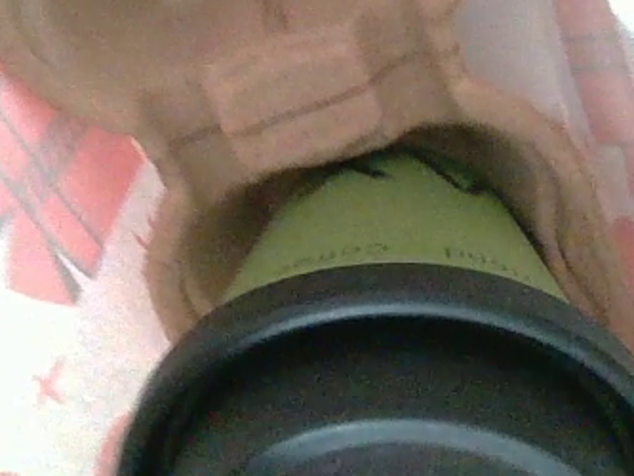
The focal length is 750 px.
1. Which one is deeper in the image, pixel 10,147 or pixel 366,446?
pixel 10,147
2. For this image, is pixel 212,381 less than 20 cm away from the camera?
yes
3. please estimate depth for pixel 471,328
10.1 cm
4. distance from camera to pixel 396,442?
9.0 cm
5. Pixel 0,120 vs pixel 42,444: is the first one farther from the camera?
no
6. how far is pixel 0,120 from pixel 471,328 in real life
15.1 cm
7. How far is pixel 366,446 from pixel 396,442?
0.4 cm
